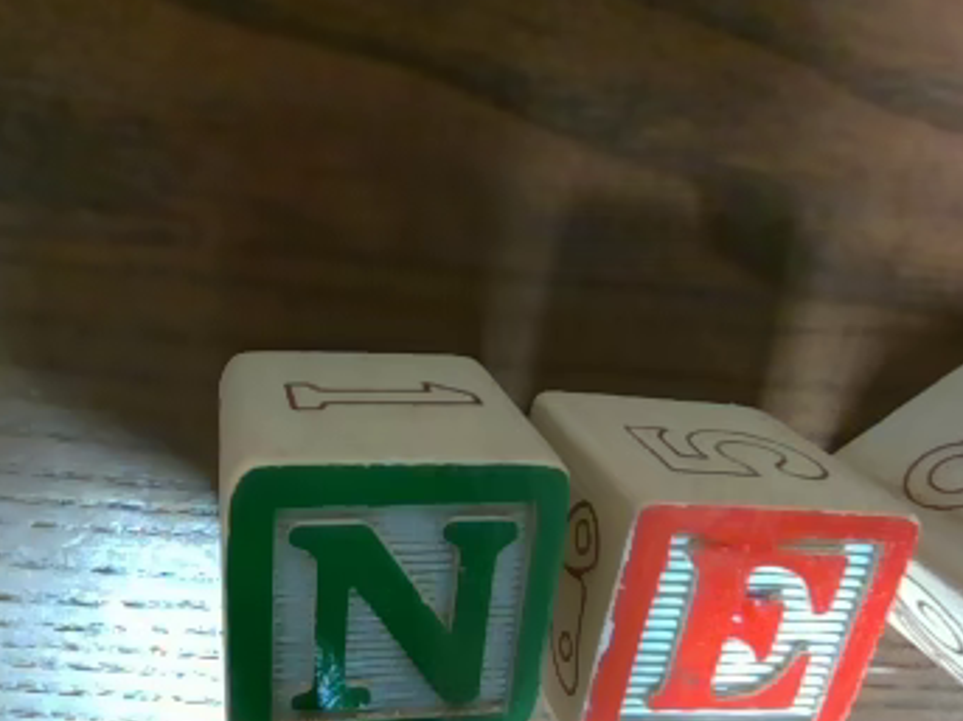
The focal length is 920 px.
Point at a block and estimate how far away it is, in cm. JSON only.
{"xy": [391, 475], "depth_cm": 7.7}
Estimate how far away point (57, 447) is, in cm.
10.2
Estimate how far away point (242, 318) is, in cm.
9.9
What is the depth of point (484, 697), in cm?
8.6
